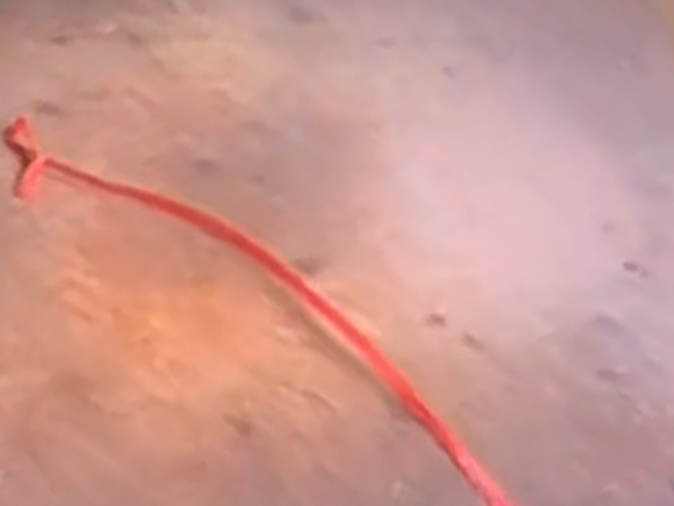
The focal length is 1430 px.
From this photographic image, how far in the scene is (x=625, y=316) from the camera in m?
0.586

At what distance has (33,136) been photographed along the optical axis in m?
0.625

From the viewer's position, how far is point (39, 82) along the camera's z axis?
0.663 metres

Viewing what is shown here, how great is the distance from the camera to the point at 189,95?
2.178 feet

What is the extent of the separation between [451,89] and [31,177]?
20.3cm

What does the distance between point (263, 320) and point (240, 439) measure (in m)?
0.058

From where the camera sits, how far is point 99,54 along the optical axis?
0.679 meters

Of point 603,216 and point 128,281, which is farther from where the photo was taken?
point 603,216

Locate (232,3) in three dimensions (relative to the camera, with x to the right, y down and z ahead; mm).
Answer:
(-52, -122, 711)

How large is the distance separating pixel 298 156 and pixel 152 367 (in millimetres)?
140

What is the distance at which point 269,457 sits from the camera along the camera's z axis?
518mm

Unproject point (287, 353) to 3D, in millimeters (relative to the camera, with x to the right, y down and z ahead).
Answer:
(-19, 39, 553)

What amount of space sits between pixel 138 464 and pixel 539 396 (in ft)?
0.516

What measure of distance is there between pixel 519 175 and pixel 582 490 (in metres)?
0.170

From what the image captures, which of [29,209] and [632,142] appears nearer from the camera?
[29,209]

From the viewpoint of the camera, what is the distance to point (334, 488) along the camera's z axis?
51.0cm

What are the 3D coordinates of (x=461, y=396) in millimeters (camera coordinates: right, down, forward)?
(48, 55, 545)

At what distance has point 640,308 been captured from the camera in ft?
1.938

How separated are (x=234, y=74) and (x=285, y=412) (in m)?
0.204

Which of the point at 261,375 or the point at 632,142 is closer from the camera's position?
the point at 261,375

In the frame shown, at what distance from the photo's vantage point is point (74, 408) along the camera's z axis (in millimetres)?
528
